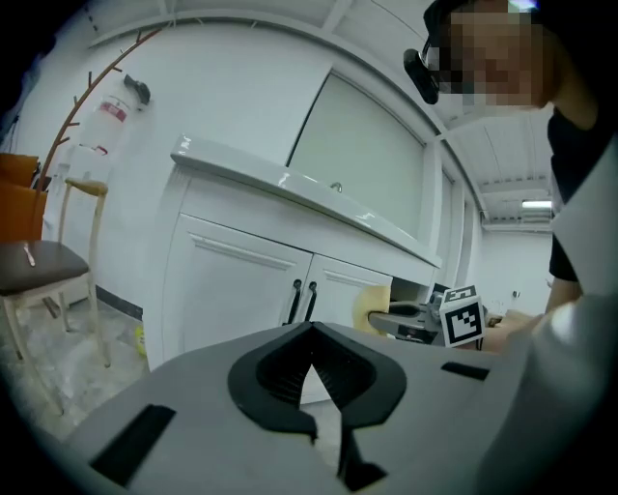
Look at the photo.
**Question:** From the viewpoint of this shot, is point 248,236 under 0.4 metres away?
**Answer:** Yes.

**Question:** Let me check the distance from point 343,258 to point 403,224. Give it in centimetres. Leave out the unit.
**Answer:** 135.9

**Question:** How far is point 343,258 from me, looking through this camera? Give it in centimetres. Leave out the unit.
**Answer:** 35.2

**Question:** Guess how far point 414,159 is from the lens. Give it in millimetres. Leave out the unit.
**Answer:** 1419

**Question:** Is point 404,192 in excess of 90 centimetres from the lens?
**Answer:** Yes.

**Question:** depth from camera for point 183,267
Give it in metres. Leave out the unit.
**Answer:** 0.231

